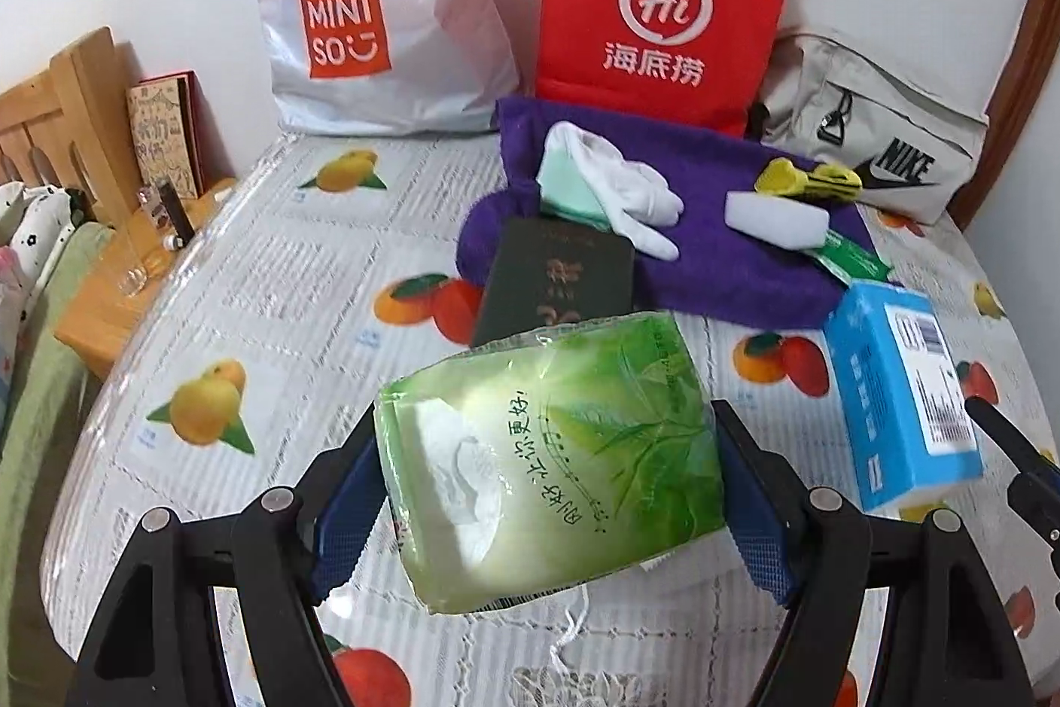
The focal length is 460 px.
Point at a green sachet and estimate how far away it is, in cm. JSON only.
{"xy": [856, 263], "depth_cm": 34.1}
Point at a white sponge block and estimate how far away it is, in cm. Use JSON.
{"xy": [777, 217], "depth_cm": 33.2}
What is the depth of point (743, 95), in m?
0.41
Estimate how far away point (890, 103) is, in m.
0.38
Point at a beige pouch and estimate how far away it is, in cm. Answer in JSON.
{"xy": [867, 123], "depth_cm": 39.5}
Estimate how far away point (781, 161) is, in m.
0.37
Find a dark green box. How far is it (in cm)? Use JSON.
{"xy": [558, 281], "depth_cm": 24.2}
